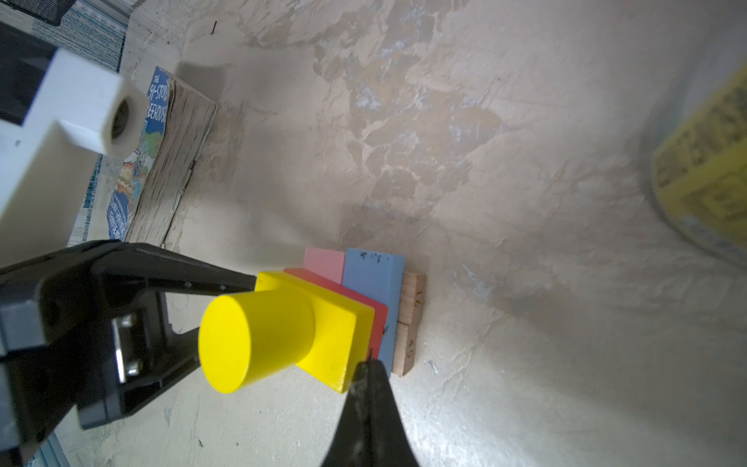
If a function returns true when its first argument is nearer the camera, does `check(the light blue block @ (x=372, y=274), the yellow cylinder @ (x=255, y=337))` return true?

no

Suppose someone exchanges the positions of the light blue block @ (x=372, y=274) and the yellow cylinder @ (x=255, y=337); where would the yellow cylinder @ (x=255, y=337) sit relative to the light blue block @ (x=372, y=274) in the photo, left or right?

right

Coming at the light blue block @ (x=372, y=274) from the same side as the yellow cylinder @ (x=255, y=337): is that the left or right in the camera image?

left

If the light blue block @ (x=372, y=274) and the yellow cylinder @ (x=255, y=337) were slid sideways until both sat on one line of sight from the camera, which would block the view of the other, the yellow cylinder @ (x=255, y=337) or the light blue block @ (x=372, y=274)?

the yellow cylinder

